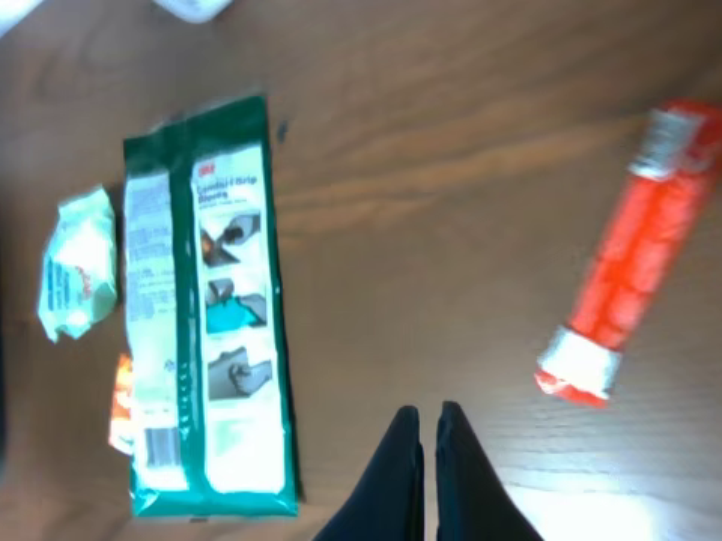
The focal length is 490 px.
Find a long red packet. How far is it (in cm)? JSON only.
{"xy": [695, 129], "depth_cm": 22.8}
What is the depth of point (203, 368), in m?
0.35
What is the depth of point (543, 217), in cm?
26.1
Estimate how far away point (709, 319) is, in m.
0.22
